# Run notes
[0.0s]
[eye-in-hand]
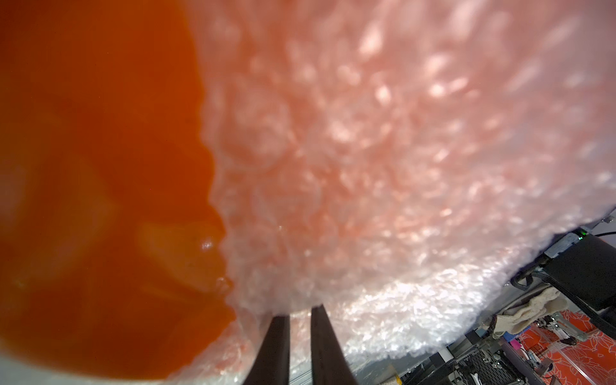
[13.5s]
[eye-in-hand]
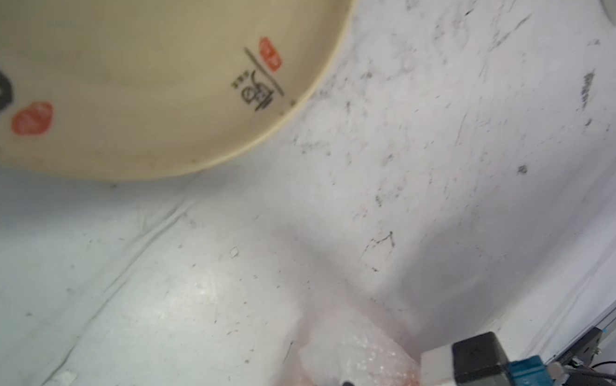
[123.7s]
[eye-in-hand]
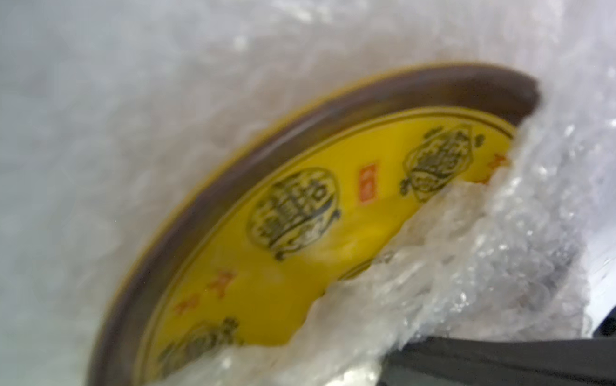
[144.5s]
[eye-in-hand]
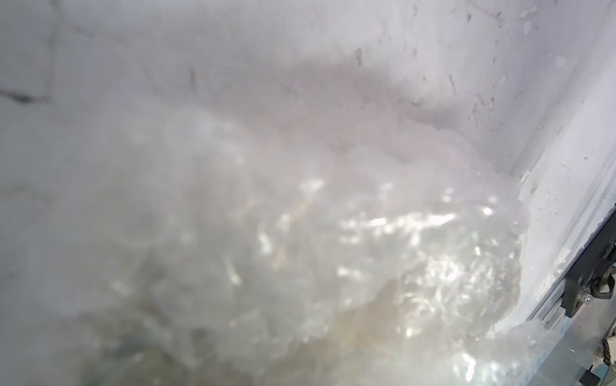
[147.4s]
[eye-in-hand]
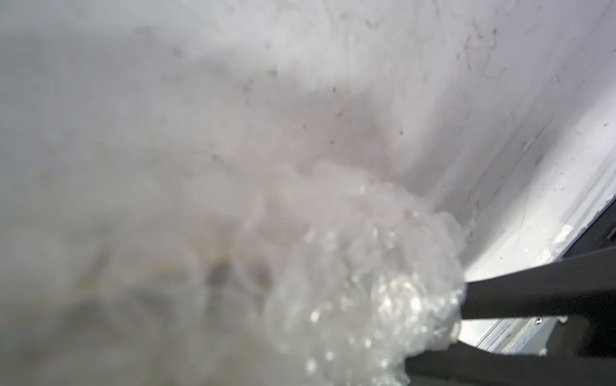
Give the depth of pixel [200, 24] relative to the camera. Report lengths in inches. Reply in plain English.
It's roughly 1.8 inches from the lens.

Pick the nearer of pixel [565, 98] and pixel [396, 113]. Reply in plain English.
It looks like pixel [396, 113] is nearer.

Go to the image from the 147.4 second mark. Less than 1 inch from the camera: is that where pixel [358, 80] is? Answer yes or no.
no

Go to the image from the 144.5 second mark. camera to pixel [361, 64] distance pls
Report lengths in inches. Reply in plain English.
Around 2.8 inches.

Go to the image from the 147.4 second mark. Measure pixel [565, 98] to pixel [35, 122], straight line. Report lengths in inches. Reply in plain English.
Close to 5.4 inches.

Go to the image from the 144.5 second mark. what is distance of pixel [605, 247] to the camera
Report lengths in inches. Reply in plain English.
Depth: 9.9 inches.

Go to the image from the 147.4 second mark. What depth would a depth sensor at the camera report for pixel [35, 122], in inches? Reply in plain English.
I'd estimate 1.8 inches.

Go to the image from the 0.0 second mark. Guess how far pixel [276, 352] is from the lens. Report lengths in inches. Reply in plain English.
Its depth is about 2.6 inches.

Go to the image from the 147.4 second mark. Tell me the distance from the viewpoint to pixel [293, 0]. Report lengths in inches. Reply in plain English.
It's about 1.9 inches away.

